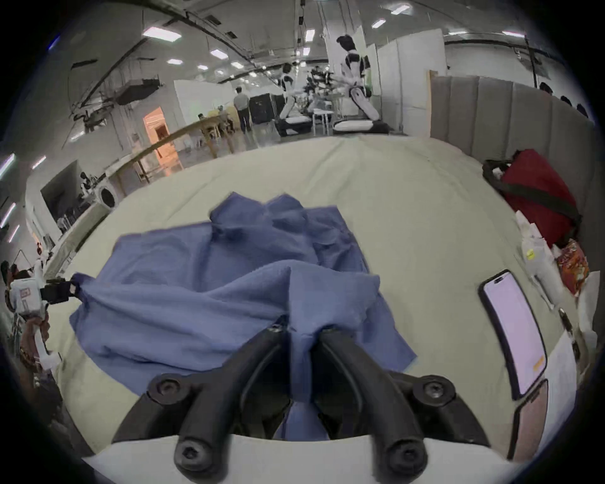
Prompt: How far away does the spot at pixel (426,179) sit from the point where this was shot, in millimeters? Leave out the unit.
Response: 326

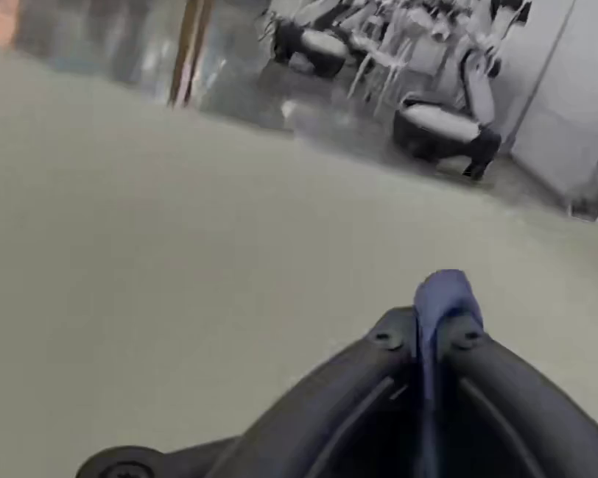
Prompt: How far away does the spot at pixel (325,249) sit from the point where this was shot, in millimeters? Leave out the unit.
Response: 691

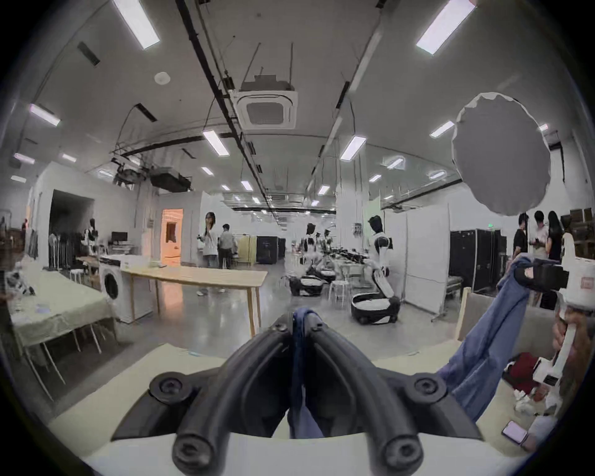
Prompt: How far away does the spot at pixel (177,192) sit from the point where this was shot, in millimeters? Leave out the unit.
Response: 6013

